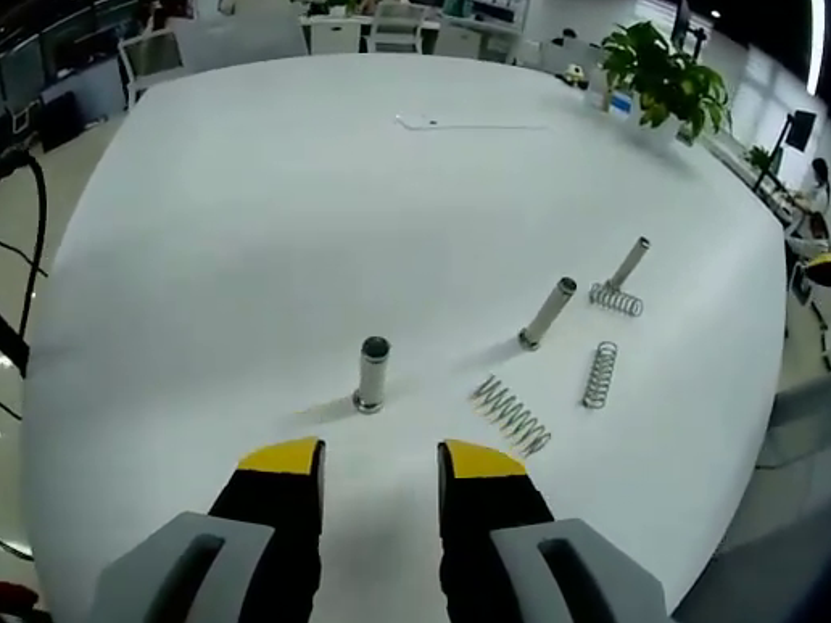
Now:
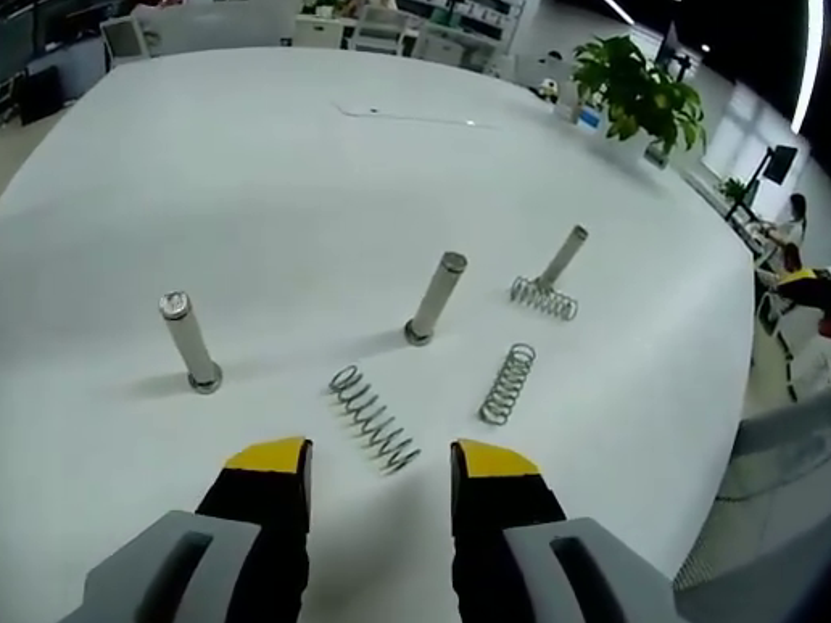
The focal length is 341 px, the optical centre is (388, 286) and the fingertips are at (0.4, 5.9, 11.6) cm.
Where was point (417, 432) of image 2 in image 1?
[543, 421]
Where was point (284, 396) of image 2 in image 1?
[438, 406]
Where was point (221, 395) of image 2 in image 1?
[383, 414]
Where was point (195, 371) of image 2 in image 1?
[369, 397]
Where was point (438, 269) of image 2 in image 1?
[553, 292]
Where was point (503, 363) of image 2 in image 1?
[593, 358]
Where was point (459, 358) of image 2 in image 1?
[561, 357]
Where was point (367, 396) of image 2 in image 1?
[505, 397]
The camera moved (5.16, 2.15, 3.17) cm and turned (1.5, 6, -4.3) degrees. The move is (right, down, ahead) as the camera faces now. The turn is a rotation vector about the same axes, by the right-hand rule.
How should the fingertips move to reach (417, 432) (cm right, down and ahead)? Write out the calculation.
In image 1: (543, 421)
Lens distortion: too large to triangulate
Depth ≈ 14.9 cm
Right of the camera ≈ 1.4 cm
Down from the camera ≈ 6.8 cm
From the fingertips = (right, down, depth) − fingertips = (1.4, 6.8, 14.9) − (0.4, 5.9, 11.6) = (1.0, 0.9, 3.3) cm
Between the fingers? no
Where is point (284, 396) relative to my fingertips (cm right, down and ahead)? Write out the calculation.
In image 1: (438, 406)
Lens distortion: too large to triangulate
Depth ≈ 14.6 cm
Right of the camera ≈ -4.8 cm
Down from the camera ≈ 5.1 cm
From the fingertips = (right, down, depth) − fingertips = (-4.8, 5.1, 14.6) − (0.4, 5.9, 11.6) = (-5.2, -0.8, 3.0) cm
Between the fingers? no
